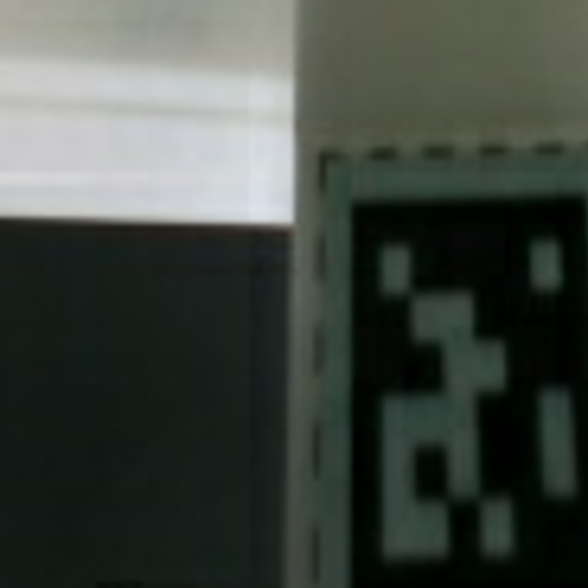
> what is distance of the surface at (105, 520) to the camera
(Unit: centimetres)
35.0 cm
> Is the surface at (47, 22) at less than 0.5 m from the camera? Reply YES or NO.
YES
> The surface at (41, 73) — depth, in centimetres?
21.8 cm
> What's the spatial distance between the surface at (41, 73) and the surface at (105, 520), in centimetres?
14.9 cm
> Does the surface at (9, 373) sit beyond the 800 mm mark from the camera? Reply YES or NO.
NO
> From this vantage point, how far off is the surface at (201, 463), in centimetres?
33.5 cm
